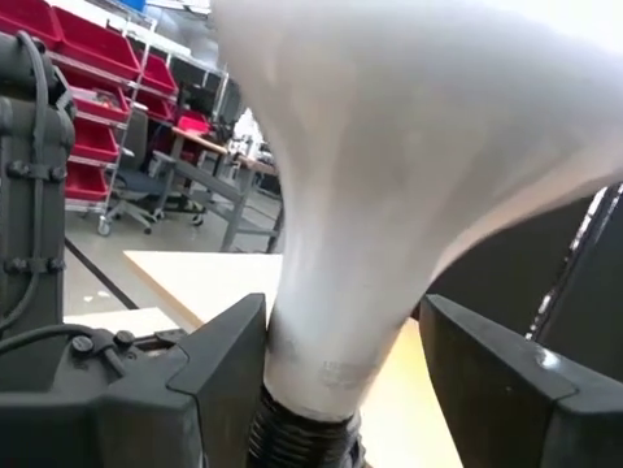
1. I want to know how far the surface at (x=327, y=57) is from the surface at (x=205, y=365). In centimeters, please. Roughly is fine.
About 5 cm apart.
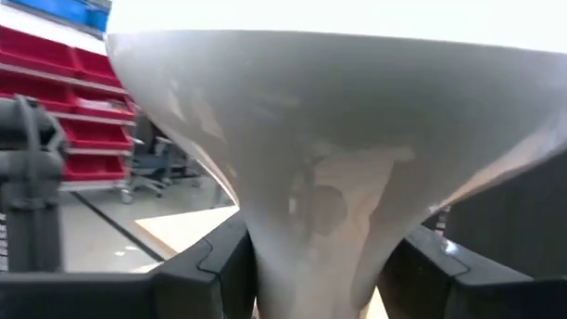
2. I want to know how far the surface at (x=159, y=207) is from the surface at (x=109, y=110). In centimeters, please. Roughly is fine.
About 113 cm apart.
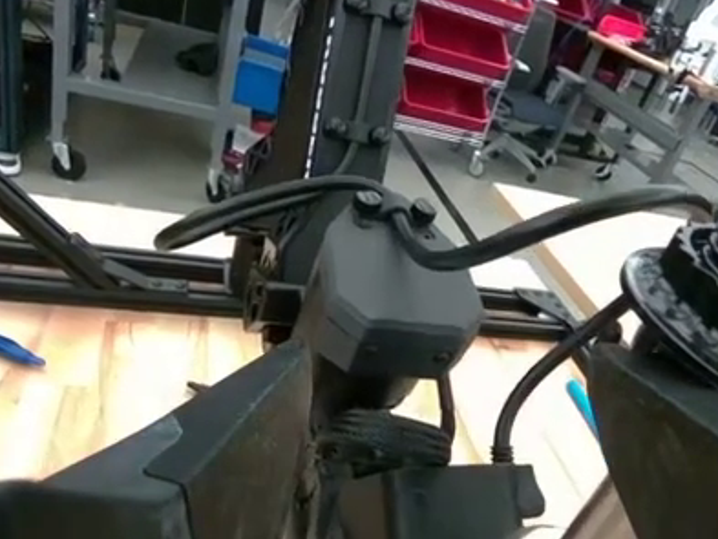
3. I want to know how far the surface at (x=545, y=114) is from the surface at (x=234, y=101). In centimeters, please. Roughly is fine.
About 208 cm apart.
